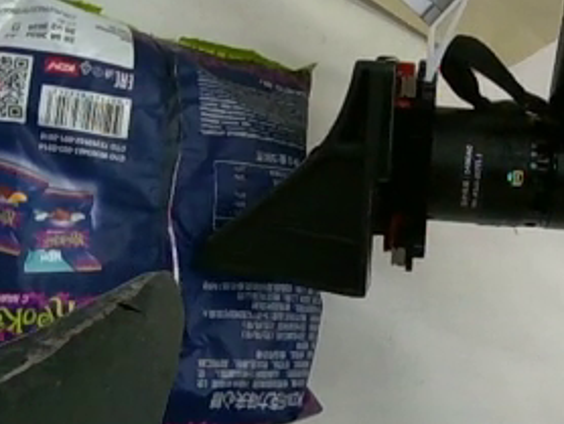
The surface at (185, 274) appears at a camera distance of 373mm.
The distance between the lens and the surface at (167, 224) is 377mm.
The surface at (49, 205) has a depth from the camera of 357mm.
